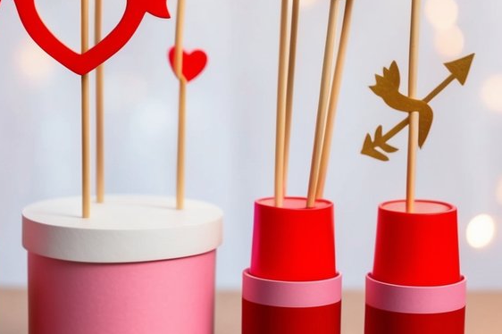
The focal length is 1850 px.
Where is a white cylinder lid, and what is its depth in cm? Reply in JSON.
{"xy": [120, 229], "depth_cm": 94.3}
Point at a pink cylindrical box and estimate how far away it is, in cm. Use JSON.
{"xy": [121, 301], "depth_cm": 94.5}
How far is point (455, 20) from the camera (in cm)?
127.2
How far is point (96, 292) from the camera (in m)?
0.945
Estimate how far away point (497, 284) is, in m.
1.283
